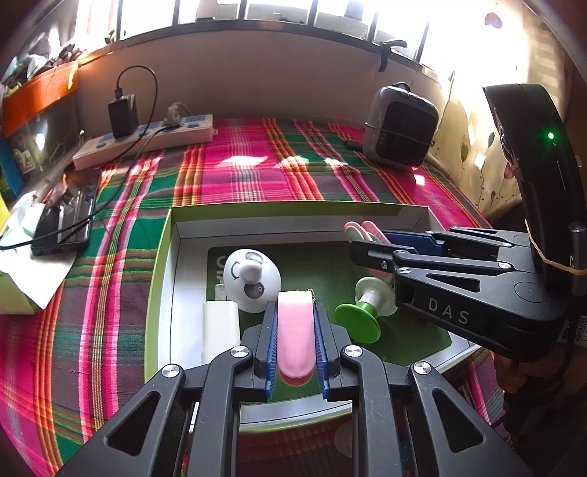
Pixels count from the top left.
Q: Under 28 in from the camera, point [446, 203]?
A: Yes
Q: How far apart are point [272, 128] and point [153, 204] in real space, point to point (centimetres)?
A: Approximately 26.6 cm
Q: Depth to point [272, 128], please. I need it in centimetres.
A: Approximately 36.6 cm
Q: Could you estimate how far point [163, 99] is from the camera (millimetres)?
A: Approximately 335 mm
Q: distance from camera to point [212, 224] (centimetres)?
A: Approximately 16.9 cm
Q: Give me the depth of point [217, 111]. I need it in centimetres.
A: Approximately 38.8 cm
